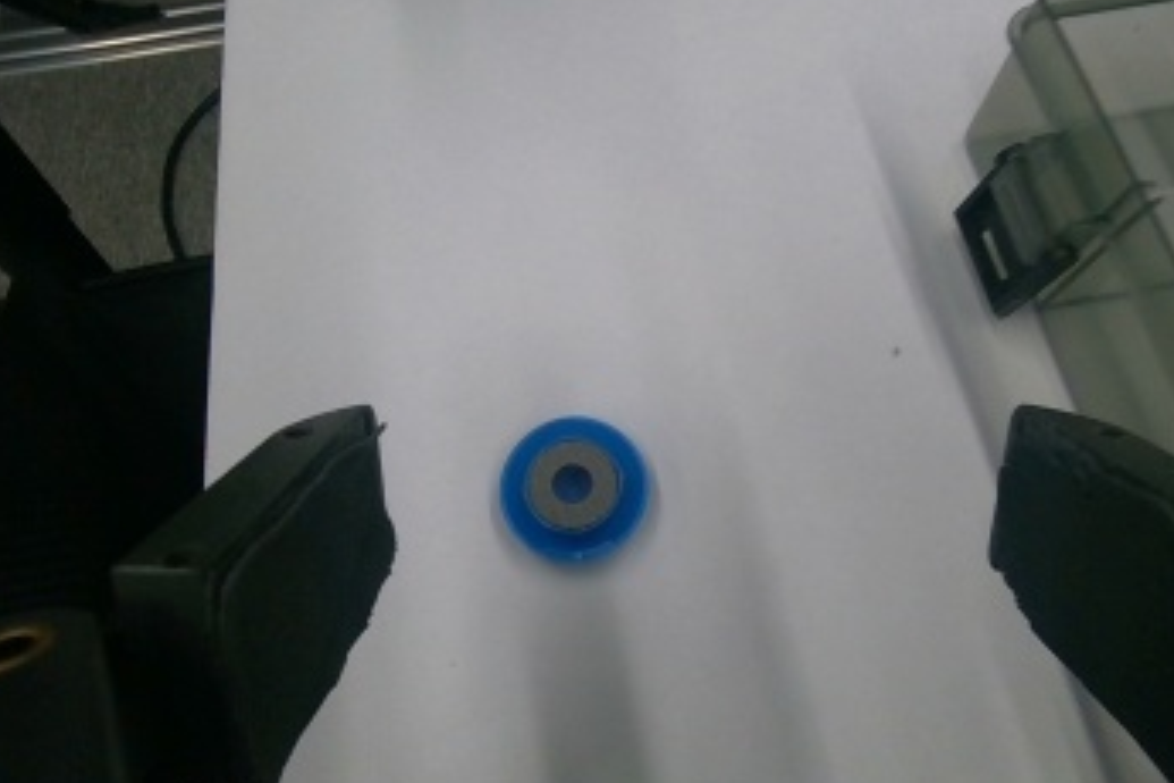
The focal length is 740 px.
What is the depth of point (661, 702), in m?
0.138
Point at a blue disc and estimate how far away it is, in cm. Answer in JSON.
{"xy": [576, 471], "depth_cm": 14.8}
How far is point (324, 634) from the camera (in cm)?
7.7
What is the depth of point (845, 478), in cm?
15.2
